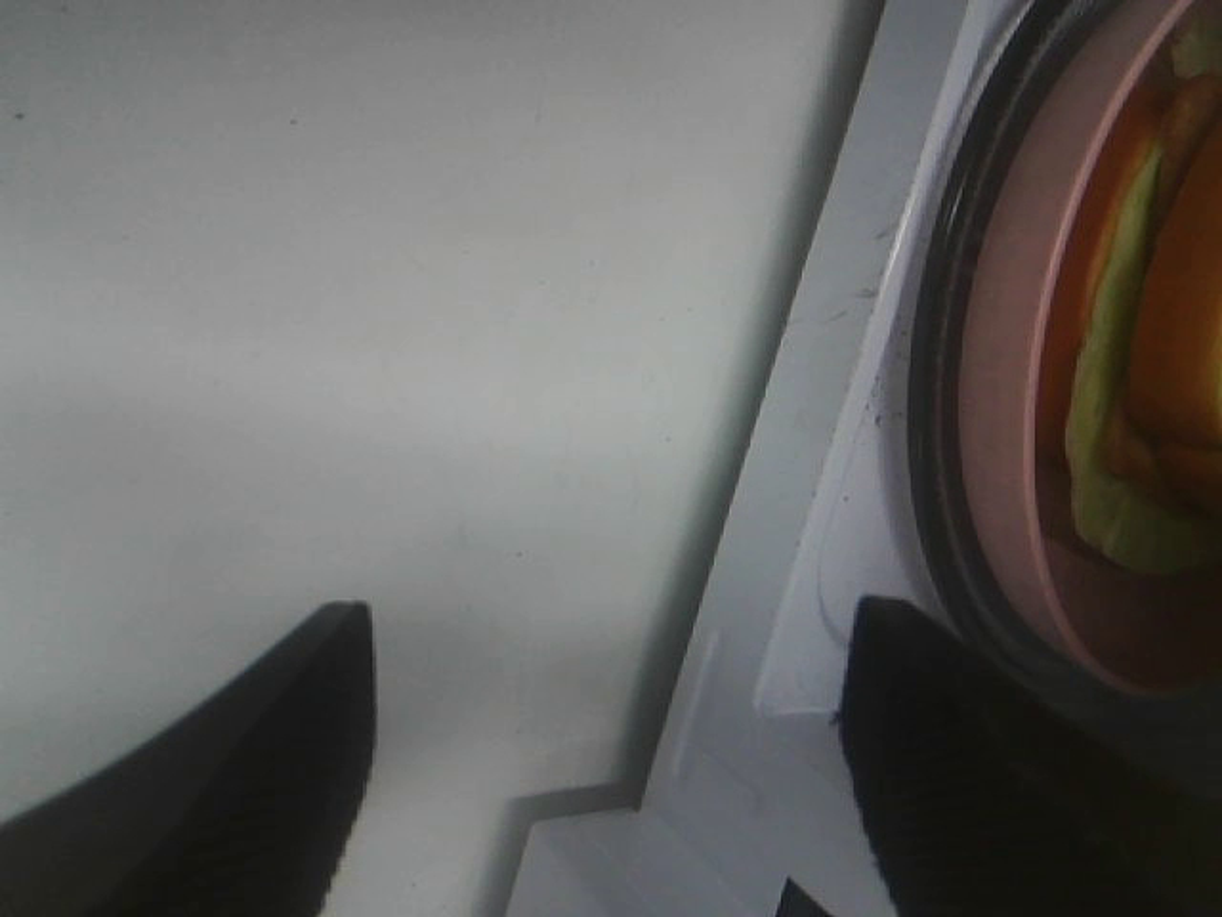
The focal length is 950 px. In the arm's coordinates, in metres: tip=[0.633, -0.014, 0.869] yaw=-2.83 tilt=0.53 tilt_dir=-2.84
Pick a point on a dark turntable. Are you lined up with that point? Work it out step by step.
Dark turntable: at (928, 383)
Where the gripper would land: (336, 397)
Gap right in the picture ~ 0.129 m
Gap up in the picture ~ -0.001 m
Picture right, in the arm's axes = (cos(yaw), sin(yaw)) = (cos(-2.83), sin(-2.83)) = (-0.952, -0.307)
Picture up, in the arm's axes = (-sin(yaw), cos(yaw)) = (0.307, -0.952)
Move = gap right * picture right + gap up * picture up = 0.129 * (-0.952, -0.307) + (-0.001) * (0.307, -0.952) = (-0.123, -0.039) m
New position = tip + move = (0.633, -0.014) + (-0.123, -0.039) = (0.510, -0.053) m
Length of the move = sqrt((-0.123)**2 + (-0.039)**2) = 0.129 m
Lined up (within 0.02 m)? 0.129 >= 0.02, so no
